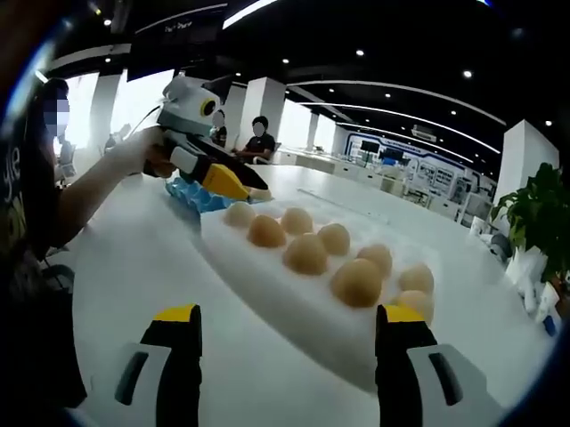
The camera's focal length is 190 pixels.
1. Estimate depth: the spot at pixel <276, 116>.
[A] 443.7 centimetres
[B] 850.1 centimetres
A
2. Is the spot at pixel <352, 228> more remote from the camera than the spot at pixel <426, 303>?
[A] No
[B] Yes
B
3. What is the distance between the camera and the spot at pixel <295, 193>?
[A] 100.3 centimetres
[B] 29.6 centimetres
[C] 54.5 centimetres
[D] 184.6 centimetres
C
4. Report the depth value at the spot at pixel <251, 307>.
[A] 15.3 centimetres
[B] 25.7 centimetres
A
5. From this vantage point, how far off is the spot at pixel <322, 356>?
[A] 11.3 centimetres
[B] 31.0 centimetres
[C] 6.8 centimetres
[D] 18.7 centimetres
A
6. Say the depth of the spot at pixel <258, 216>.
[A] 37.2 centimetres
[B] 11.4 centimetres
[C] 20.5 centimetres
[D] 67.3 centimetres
C
